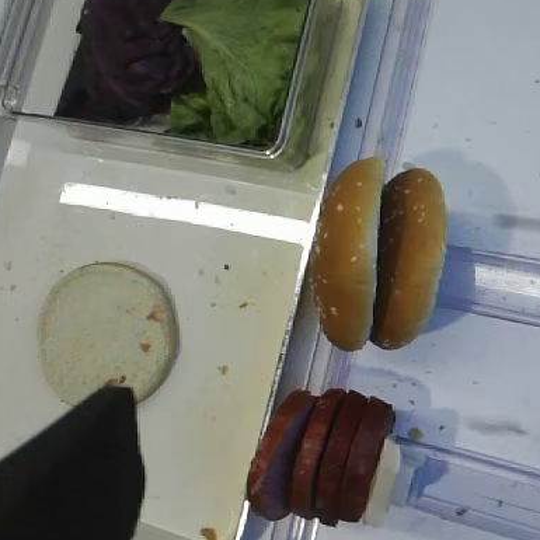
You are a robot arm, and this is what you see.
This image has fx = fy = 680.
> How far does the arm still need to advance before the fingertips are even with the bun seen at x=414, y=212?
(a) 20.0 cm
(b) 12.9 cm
(a) 20.0 cm
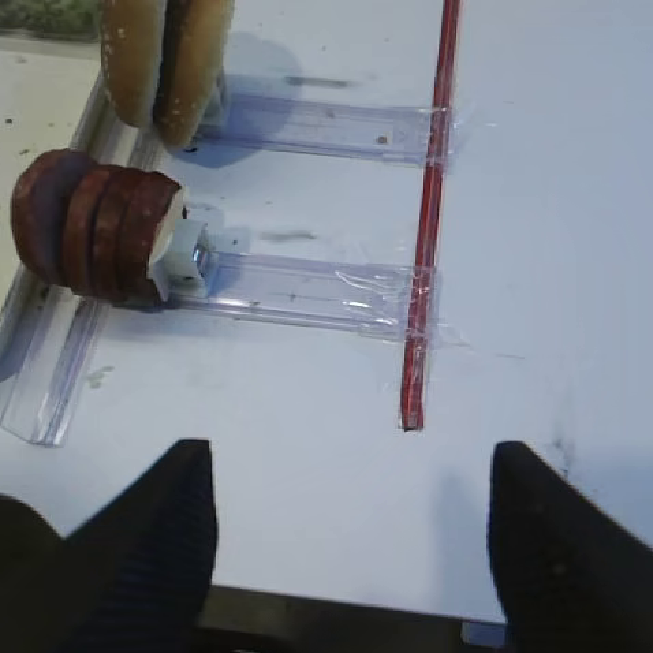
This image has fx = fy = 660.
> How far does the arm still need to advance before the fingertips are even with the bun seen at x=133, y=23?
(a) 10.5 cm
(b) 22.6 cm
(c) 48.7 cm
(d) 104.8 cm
(b) 22.6 cm
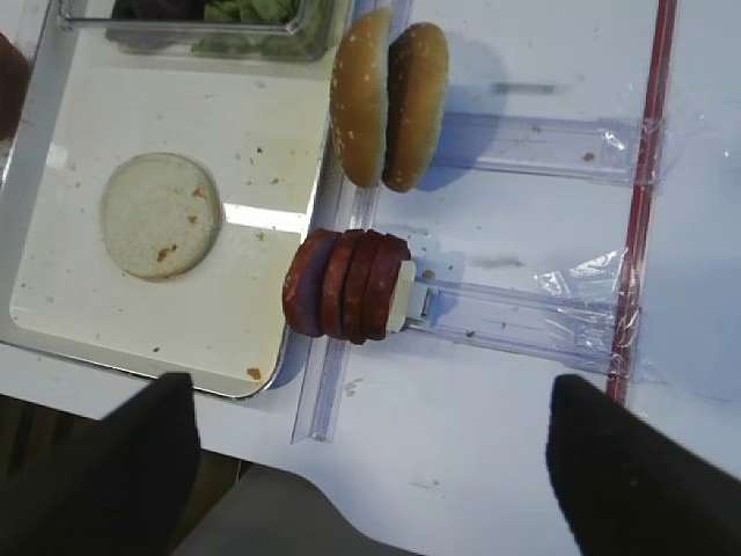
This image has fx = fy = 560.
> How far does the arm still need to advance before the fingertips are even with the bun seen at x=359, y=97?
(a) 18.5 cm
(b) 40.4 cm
(a) 18.5 cm
